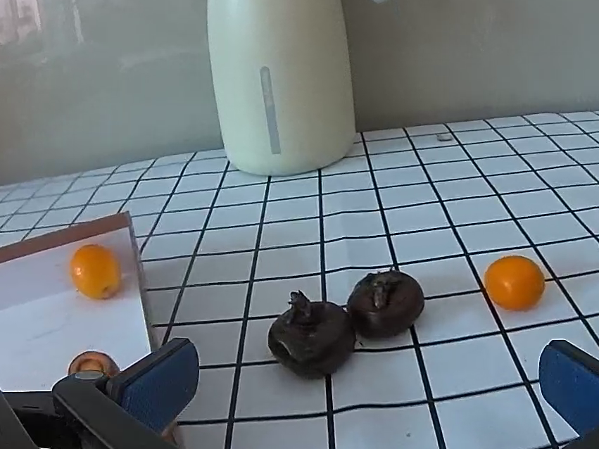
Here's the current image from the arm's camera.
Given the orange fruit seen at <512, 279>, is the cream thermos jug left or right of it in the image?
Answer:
left
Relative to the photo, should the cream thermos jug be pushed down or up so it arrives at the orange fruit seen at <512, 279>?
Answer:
down
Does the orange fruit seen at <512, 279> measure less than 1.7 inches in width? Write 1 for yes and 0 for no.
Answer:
1
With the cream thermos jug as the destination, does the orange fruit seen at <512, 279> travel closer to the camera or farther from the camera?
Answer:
farther
